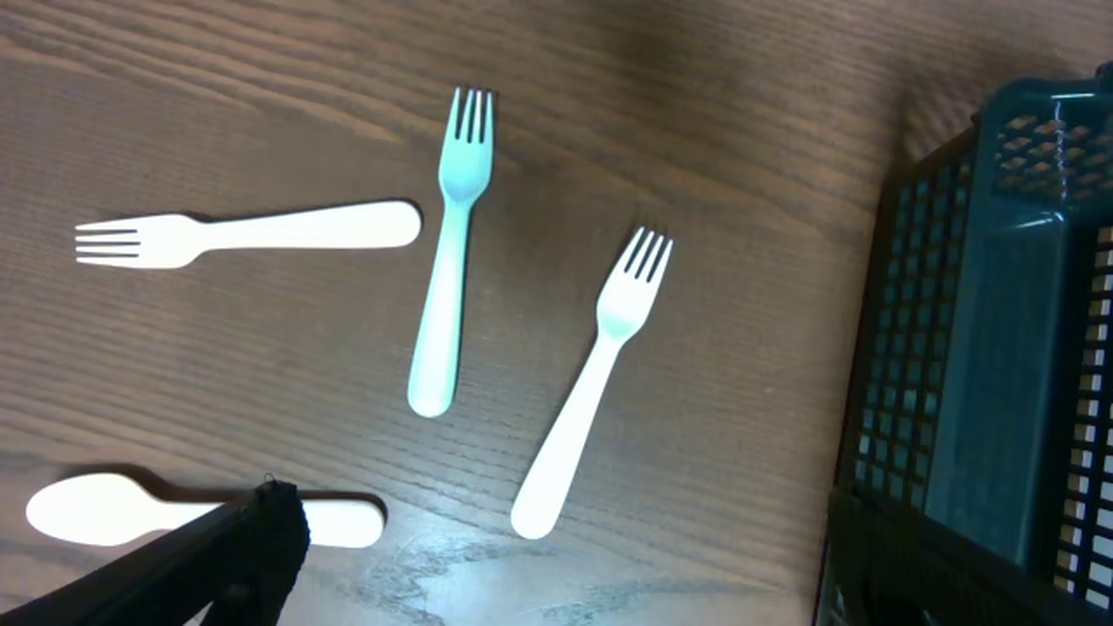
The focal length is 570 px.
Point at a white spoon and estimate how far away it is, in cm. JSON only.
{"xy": [94, 510], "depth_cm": 26.6}
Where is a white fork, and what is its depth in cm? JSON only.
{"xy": [157, 242], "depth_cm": 27.5}
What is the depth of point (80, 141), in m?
0.278
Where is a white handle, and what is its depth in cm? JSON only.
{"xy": [543, 492], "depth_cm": 28.0}
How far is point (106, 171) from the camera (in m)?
0.278
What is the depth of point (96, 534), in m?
0.266
